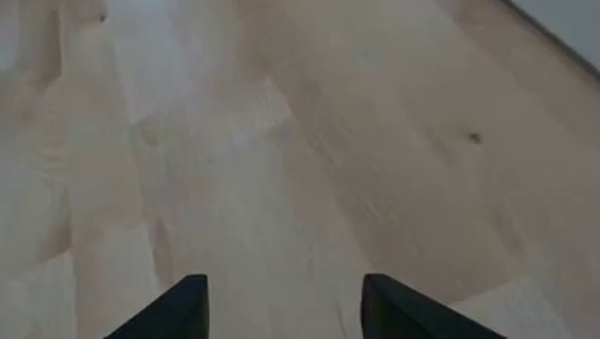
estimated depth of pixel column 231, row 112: 282 millimetres
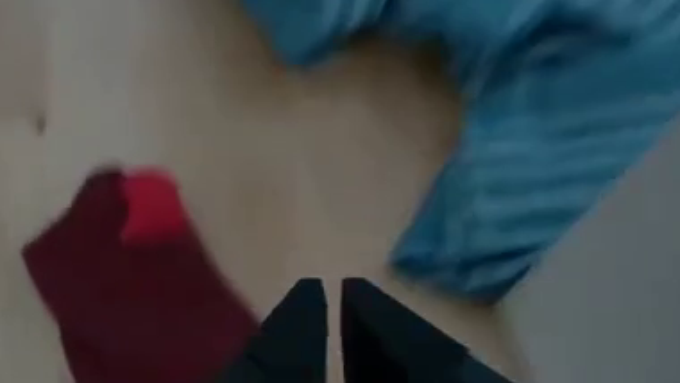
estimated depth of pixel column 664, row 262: 189 millimetres
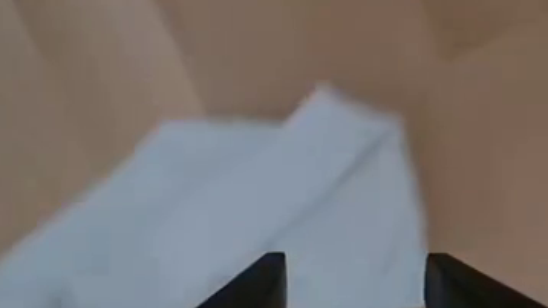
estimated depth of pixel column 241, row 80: 184 millimetres
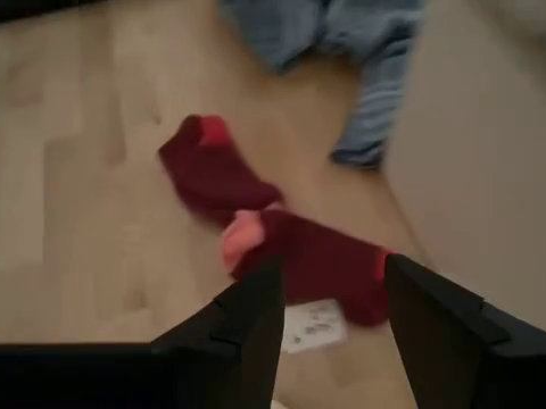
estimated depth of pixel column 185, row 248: 341 millimetres
